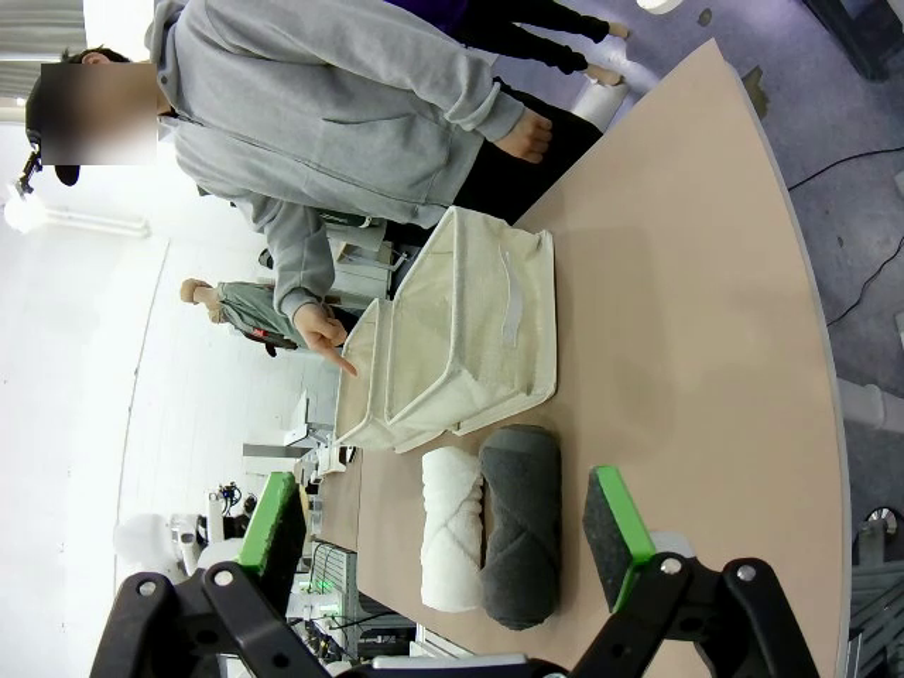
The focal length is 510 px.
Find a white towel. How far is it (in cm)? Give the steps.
Position in the image: (452, 552)
Edge pixels: (424, 529), (482, 530)
Span in pixels = √((482 - 424)² + (530 - 529)²) = 58 px
True span ≈ 7.5 cm
Depth = focal length · true span / span in pixels = 510 · 7.5 / 58 = 65.9 cm
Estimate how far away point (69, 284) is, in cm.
485.2
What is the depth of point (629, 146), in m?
0.507
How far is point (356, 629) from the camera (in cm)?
188.8
